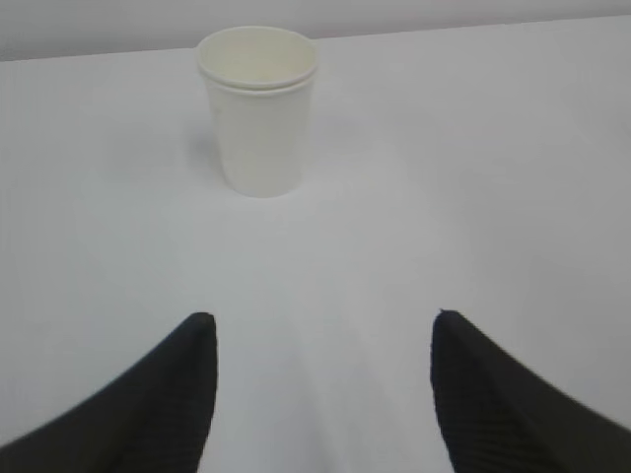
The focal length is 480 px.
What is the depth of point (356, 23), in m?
0.533
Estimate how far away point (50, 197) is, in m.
0.302
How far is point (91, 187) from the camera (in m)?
0.311
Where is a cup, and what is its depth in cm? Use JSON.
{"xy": [257, 69], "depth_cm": 31.2}
